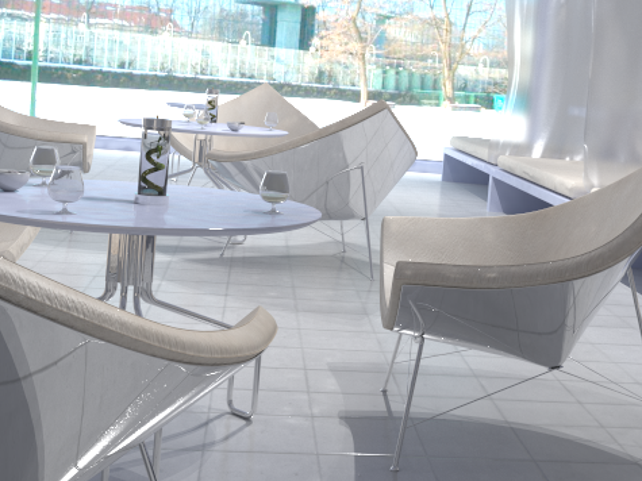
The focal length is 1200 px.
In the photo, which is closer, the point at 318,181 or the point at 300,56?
the point at 318,181

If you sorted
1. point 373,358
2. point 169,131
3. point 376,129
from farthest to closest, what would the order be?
point 376,129, point 373,358, point 169,131

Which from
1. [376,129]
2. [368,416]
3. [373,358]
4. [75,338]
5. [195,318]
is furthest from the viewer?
[376,129]

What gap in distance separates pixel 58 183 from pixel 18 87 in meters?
10.4

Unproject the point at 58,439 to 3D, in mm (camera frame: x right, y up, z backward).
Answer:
(-322, -245, -1573)

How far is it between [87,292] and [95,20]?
8409 mm

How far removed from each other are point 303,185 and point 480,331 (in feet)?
8.31

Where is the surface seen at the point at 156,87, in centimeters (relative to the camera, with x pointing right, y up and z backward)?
(-168, 158, -1247)

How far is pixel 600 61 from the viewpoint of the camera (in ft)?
19.2

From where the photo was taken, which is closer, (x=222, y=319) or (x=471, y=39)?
(x=222, y=319)

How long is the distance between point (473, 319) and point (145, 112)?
1023 cm

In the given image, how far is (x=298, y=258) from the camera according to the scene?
18.1ft

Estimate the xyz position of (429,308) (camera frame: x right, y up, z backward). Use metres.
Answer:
(0.23, -0.15, -2.59)

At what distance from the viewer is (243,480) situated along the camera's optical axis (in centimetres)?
256

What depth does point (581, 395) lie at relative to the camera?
3.40 meters

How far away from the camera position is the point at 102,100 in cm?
1246

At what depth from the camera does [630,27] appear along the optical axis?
5826 millimetres

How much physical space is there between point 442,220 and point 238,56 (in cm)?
938

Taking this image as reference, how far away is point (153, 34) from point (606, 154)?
738 centimetres

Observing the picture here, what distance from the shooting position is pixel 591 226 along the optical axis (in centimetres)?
309

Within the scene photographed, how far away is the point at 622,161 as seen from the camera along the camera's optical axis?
19.4 feet

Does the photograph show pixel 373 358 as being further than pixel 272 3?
No

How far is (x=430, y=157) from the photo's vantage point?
1271cm
